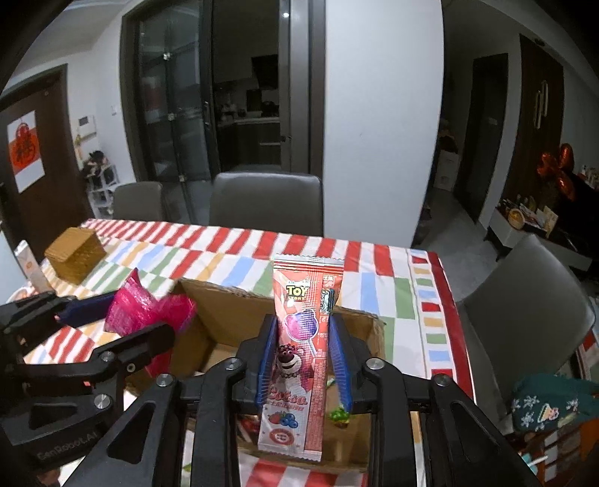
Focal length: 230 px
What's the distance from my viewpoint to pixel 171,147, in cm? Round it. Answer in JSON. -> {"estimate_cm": 141}
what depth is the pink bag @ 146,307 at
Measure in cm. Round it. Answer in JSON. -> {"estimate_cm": 12}
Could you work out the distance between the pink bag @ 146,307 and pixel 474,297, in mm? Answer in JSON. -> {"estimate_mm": 828}
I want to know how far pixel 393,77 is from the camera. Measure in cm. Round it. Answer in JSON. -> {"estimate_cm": 80}
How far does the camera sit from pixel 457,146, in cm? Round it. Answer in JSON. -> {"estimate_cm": 246}
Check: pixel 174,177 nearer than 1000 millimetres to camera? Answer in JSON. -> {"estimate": false}
